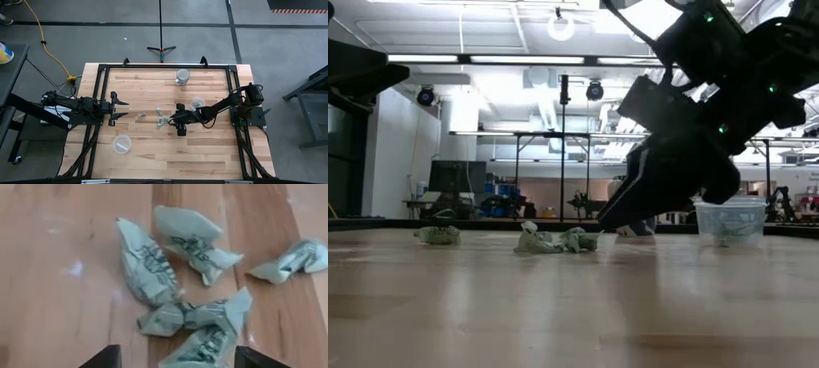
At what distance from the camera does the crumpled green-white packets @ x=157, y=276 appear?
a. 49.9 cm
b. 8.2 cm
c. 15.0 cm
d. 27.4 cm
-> c
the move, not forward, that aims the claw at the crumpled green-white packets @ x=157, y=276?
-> left: 0.8 cm, up: 1.5 cm
